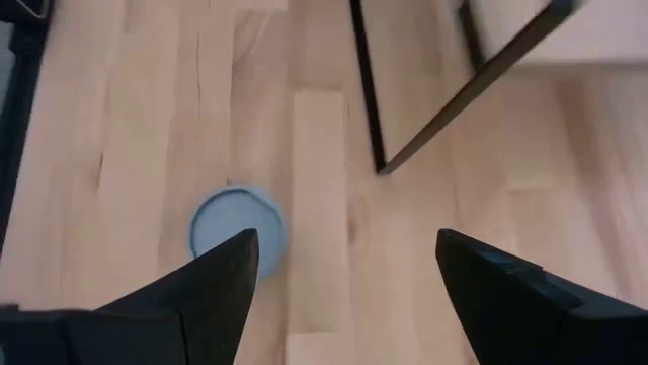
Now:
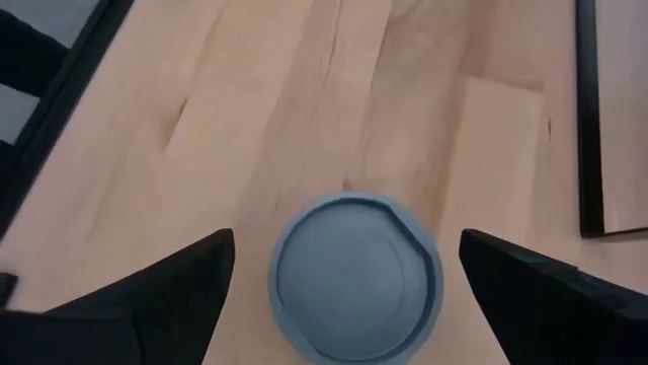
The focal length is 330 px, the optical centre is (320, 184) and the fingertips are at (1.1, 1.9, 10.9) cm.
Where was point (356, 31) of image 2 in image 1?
[213, 75]
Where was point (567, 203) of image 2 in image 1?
[365, 157]
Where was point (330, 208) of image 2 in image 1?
[216, 198]
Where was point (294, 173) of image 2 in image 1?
[192, 182]
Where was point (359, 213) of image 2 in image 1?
[234, 197]
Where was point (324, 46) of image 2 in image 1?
[193, 90]
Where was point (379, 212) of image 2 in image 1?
[245, 194]
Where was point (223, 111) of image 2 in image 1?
[131, 155]
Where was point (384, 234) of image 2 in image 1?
[251, 206]
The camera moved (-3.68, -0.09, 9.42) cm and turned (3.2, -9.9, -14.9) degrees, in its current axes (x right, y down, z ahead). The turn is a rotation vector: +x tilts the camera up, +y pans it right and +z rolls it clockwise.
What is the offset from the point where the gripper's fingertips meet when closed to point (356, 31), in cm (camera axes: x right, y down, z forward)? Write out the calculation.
Match in image 1: (213, 75)
Lens distortion: small
Without the rotation = (213, 75) rotated by (-3.2, 9.9, 14.9) degrees = (301, 83)
Disparity in x = 301 - 356 = -55 px
Pixels from centre = 301 - 320 = -19 px
Depth = (focal length · move right - pixels from centre · move ahead) / disparity = (330 · (-3.68) - (-19) · 9.42) / (-55) = (-1214.4 - (-178.98)) / (-55) = -1035.42 / (-55) = 18.8 cm
Right of the camera = (x - centre x) · depth / focal length = (356 - 320) · 18.8 / 330 = 2.1 cm
Down from the camera = (y - centre y) · depth / focal length = (31 - 184) · 18.8 / 330 = -8.7 cm
From the fingertips = (right, down, depth) - fingertips = (2.1, -8.7, 18.8) - (1.1, 1.9, 10.9) = (1.0, -10.6, 7.9) cm
Between the fingers? no
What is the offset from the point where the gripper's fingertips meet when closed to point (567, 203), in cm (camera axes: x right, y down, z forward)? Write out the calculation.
Match in image 1: (365, 157)
Lens distortion: small
Without the rotation = (365, 157) rotated by (-3.2, 9.9, 14.9) degrees = (428, 195)
Disparity in x = 428 - 567 = -139 px
Pixels from centre = 428 - 320 = 108 px
Depth = (focal length · move right - pixels from centre · move ahead) / disparity = (330 · (-3.68) - 108 · 9.42) / (-139) = (-1214.4 - 1017.36) / (-139) = -2231.76 / (-139) = 16.1 cm
Right of the camera = (x - centre x) · depth / focal length = (567 - 320) · 16.1 / 330 = 12.1 cm
Down from the camera = (y - centre y) · depth / focal length = (203 - 184) · 16.1 / 330 = 0.9 cm
From the fingertips = (right, down, depth) - fingertips = (12.1, 0.9, 16.1) - (1.1, 1.9, 10.9) = (11.0, -1.0, 5.2) cm
Between the fingers? no
